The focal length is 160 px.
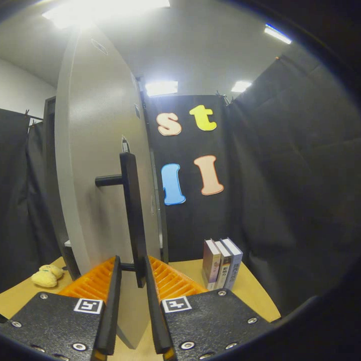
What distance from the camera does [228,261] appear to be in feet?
1.589

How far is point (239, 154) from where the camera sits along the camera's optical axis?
3.746 ft

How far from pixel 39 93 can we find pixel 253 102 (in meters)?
2.250

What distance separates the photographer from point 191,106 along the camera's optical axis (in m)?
1.193

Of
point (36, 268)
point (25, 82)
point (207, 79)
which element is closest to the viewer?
point (36, 268)

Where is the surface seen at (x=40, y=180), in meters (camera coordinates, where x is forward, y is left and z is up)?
(0.911, 1.035, 0.010)

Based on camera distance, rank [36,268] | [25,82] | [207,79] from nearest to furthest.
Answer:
[36,268], [25,82], [207,79]

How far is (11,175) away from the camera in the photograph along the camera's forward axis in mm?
723

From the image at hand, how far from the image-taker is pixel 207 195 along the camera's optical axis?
3.624 ft

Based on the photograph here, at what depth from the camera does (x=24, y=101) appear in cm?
93.5

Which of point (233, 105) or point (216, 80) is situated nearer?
point (233, 105)

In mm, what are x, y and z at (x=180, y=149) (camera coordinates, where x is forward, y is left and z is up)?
(1129, -9, 244)

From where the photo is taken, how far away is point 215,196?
3.638ft

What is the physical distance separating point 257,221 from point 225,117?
0.900 metres

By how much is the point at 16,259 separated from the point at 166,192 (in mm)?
1250

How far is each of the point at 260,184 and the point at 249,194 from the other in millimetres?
115

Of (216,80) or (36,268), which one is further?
(216,80)

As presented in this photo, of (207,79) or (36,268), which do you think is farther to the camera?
(207,79)

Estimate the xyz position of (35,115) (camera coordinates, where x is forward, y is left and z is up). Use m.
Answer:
(1.119, 1.467, 0.863)

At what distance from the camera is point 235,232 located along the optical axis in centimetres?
109.6

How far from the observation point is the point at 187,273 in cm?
70.8

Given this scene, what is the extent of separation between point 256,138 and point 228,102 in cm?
50.6

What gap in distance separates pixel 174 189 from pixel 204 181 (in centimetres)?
21.3
